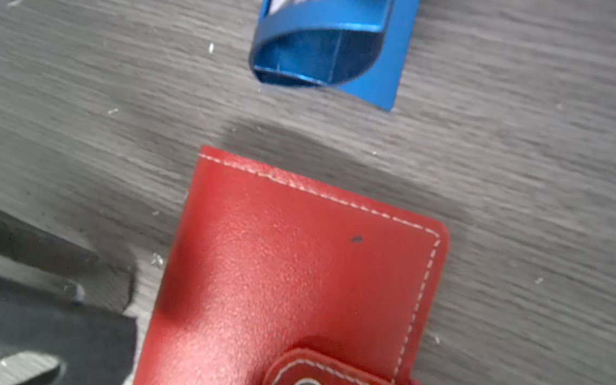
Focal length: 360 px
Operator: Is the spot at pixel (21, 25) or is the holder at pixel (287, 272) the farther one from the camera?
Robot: spot at pixel (21, 25)
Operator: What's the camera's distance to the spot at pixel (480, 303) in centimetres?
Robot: 9.9
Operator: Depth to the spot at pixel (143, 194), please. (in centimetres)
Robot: 12.7
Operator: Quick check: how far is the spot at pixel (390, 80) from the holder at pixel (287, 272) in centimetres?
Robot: 5.9
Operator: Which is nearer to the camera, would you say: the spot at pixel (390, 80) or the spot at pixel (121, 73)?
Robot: spot at pixel (390, 80)
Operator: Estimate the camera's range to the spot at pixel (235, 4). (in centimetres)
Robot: 12.5
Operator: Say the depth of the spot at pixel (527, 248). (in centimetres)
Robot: 9.8
